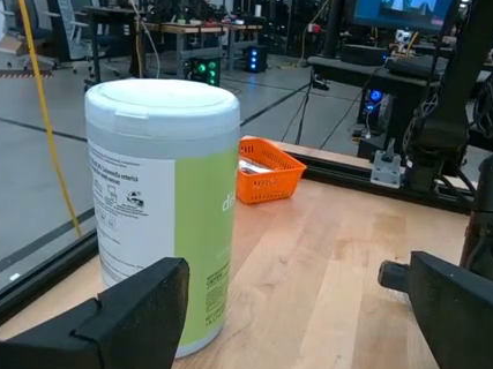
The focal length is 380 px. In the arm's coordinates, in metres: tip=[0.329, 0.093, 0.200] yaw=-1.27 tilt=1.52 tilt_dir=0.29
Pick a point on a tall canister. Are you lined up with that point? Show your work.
Tall canister: pixel (163, 121)
Spot straight below the gripper: below the picture
Error right in the picture ≈ -0.070 m
Error up in the picture ≈ 0.131 m
Picture right, in the arm's axes = (cos(yaw), sin(yaw)) = (cos(-1.27), sin(-1.27)) = (0.296, -0.955)
Picture up, in the arm's axes = (-sin(yaw), cos(yaw)) = (0.955, 0.296)
Move = error right × picture right + error up × picture up = -0.070 × (0.296, -0.955) + 0.131 × (0.955, 0.296) = (0.104, 0.106) m
Goal = tip + move = (0.329, 0.093) + (0.104, 0.106) = (0.433, 0.199) m
Distance to move = √(0.104² + 0.106²) = 0.148 m
Lined up (within 0.02 m)? 0.148 ≥ 0.02, so no
